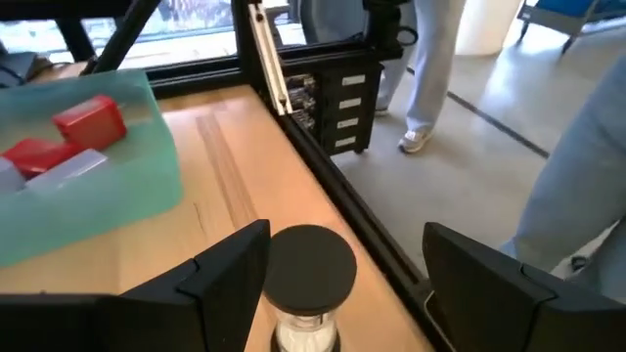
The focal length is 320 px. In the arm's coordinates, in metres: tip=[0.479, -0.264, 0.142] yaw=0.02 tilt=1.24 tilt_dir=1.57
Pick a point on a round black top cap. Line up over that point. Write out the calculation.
Round black top cap: at (311, 268)
Spot straight below the gripper: (335, 296)
Error right in the image ≈ -0.011 m
Error up in the image ≈ 0.013 m
Image right, in the arm's axes = (cos(yaw), sin(yaw)) = (cos(0.02), sin(0.02)) = (1.000, 0.020)
Image up, in the arm's axes = (-sin(yaw), cos(yaw)) = (-0.020, 1.000)
Move = error right × image right + error up × image up = -0.011 × (1.000, 0.020) + 0.013 × (-0.020, 1.000) = (-0.011, 0.013) m
Target = tip + move = (0.479, -0.264) + (-0.011, 0.013) = (0.468, -0.251) m
Length of the move = √((-0.011)² + 0.013²) = 0.017 m
Lined up already (within 0.02 m)? 0.017 < 0.02, so yes
